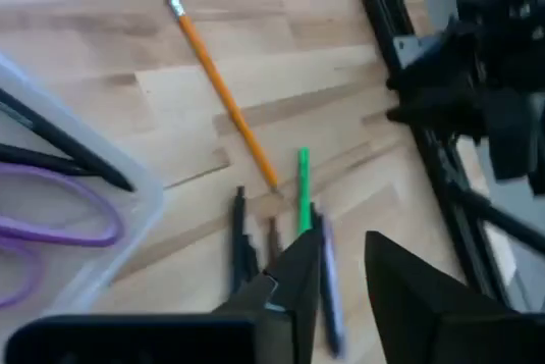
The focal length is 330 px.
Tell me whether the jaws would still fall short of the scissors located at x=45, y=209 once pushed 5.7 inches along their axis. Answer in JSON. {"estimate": false}
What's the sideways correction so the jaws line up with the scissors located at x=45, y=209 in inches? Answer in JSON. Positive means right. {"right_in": -6.1}
